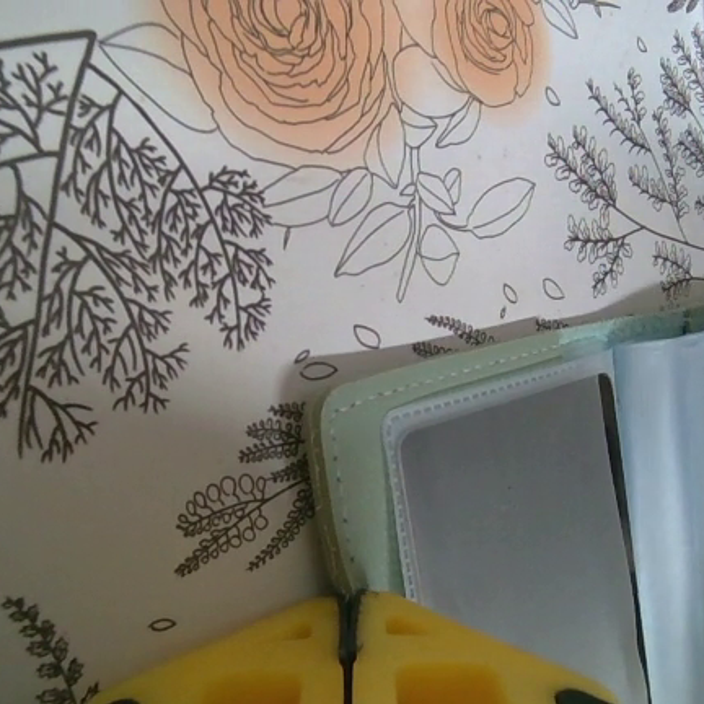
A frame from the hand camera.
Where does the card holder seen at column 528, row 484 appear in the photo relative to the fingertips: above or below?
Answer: above
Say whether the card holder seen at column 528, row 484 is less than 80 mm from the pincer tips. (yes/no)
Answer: yes
